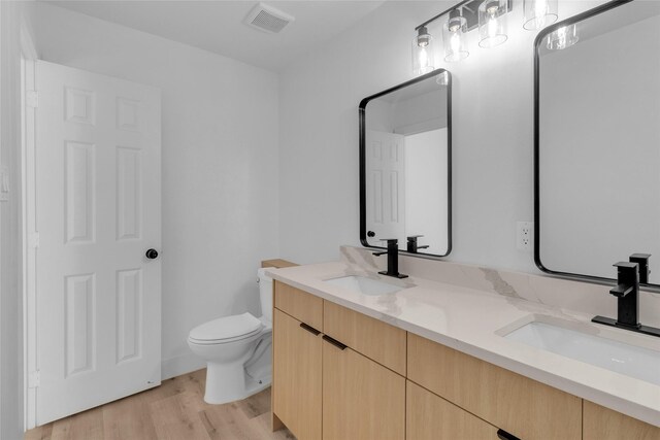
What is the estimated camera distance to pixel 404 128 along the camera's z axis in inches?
70.9

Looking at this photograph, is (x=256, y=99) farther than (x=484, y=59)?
Yes

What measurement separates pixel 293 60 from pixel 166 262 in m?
1.85

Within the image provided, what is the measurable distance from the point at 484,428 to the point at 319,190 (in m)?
1.82

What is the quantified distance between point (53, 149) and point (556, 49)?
8.22ft

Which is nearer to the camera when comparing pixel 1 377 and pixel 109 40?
pixel 1 377

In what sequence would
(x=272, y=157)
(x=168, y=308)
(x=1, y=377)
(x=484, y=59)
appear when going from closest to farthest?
(x=1, y=377) < (x=484, y=59) < (x=168, y=308) < (x=272, y=157)

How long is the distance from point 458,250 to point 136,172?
6.60 ft

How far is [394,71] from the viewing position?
184 cm

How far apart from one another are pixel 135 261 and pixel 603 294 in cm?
241

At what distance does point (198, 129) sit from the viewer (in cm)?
250

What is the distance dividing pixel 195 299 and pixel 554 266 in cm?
230

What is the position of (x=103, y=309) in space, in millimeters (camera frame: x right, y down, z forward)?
(-1401, 555, 2035)

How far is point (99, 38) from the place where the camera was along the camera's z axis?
2.11 m

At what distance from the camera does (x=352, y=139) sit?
2.14 metres

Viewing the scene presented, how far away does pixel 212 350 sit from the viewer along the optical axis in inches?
77.4

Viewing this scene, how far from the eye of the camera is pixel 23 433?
1.61 m

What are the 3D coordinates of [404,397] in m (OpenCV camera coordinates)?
(0.24, 0.57, 1.05)

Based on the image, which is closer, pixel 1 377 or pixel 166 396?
pixel 1 377

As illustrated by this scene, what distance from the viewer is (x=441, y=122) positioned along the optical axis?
160 cm

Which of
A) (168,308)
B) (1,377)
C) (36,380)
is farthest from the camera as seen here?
(168,308)

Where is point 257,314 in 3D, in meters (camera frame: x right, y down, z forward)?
(-0.63, 0.82, 2.84)

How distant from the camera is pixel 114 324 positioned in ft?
6.81
